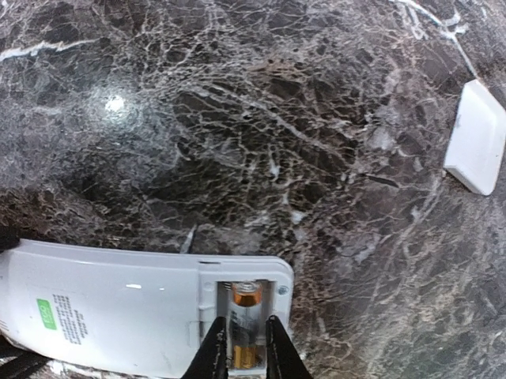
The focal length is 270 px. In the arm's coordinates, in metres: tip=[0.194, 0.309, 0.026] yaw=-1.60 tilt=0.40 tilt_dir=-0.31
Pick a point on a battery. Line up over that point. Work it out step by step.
Battery: at (245, 305)
Where the gripper would land: (242, 308)
Gap right in the picture ≈ -0.001 m
Gap up in the picture ≈ 0.013 m
Picture right, in the arm's axes = (cos(yaw), sin(yaw)) = (cos(-1.60), sin(-1.60)) = (-0.029, -1.000)
Picture up, in the arm's axes = (-sin(yaw), cos(yaw)) = (1.000, -0.029)
Move = gap right · picture right + gap up · picture up = -0.001 · (-0.029, -1.000) + 0.013 · (1.000, -0.029) = (0.013, 0.001) m
Goal = tip + move = (0.194, 0.309) + (0.013, 0.001) = (0.207, 0.310) m
Distance to move = √(0.013² + 0.001²) = 0.013 m
Lined up before moving (within 0.02 m)? 0.013 < 0.02, so yes
